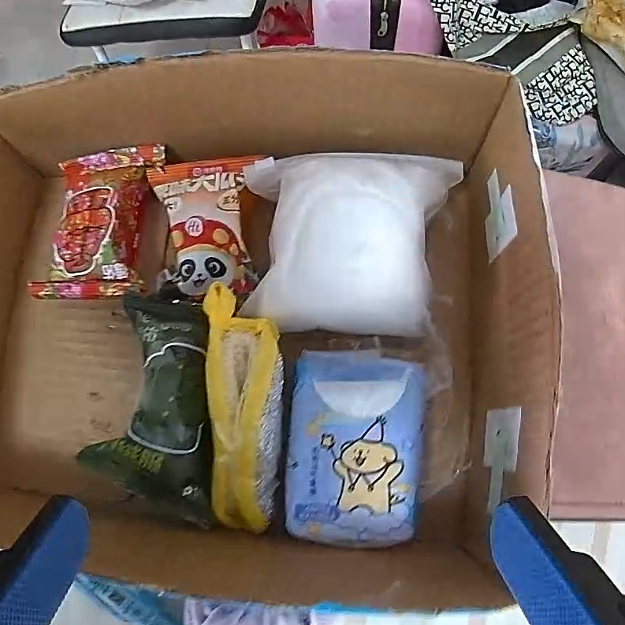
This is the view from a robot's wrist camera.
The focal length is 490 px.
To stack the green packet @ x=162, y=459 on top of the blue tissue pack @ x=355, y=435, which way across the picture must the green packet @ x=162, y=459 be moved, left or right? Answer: right
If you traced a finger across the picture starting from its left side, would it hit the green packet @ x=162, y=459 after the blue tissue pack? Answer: no
